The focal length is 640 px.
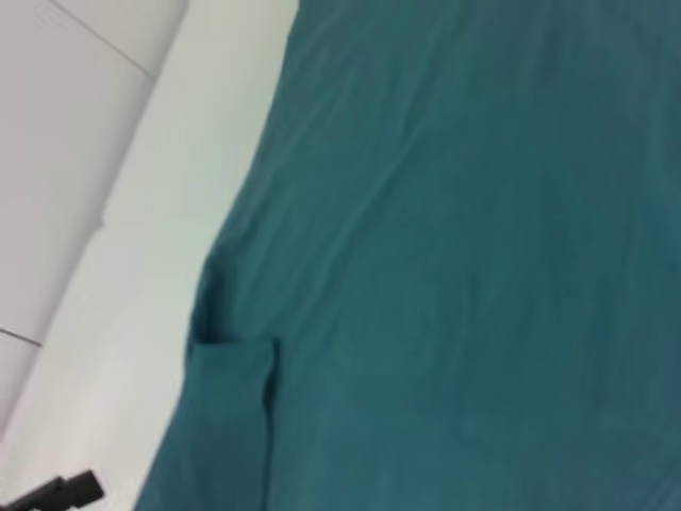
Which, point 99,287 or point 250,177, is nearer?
point 250,177

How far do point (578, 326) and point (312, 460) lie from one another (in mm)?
182

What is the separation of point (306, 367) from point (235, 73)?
0.418 metres

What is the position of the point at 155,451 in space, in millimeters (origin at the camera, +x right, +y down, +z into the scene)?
(-152, 155, 518)

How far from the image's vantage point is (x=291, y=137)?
58.4 cm

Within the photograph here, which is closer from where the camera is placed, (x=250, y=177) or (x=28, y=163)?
(x=250, y=177)

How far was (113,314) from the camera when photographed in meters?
0.674

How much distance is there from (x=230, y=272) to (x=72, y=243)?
35.6 cm

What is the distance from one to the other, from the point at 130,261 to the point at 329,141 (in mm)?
290

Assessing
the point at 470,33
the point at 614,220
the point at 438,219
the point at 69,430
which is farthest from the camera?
the point at 69,430

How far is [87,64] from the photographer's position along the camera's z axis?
835 millimetres

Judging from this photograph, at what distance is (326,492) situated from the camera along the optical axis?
15.04 inches

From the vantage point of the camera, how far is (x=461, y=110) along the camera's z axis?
1.478 ft

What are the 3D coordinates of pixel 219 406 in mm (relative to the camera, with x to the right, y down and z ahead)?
(-92, 107, 468)

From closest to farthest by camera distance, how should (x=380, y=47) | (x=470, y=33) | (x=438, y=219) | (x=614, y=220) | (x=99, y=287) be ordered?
(x=614, y=220) → (x=438, y=219) → (x=470, y=33) → (x=380, y=47) → (x=99, y=287)

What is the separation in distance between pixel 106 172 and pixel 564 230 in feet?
2.171

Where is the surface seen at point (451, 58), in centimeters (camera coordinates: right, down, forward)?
(7.8, -14.9, 48.3)

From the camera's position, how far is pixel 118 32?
2.841ft

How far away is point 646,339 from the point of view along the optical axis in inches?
11.69

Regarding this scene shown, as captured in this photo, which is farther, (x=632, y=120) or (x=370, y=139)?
(x=370, y=139)

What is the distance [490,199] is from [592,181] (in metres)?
0.063

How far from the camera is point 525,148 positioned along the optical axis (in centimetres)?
39.6

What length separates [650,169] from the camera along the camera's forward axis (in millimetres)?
334
